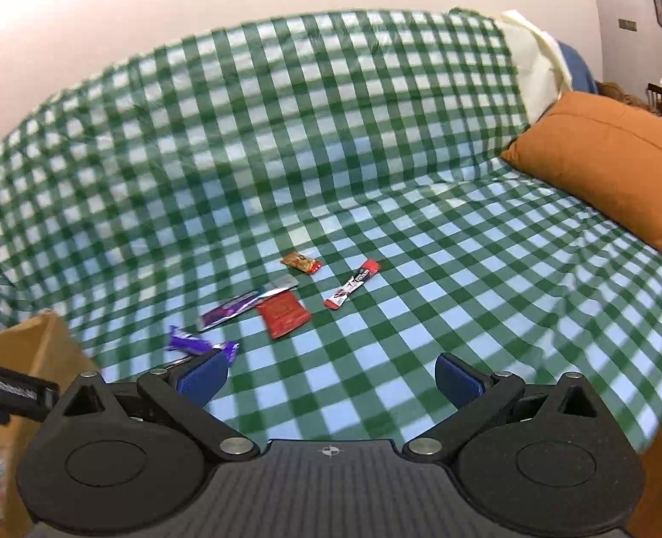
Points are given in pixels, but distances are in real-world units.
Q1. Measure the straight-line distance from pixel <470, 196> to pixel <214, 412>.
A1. 58.4 cm

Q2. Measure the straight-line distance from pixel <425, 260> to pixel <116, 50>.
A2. 80.6 cm

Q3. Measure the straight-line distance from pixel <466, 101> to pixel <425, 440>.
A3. 77.7 cm

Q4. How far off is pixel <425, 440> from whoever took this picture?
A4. 5.7 cm

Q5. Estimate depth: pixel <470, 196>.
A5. 59.3 cm

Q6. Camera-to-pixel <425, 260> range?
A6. 47.6 cm

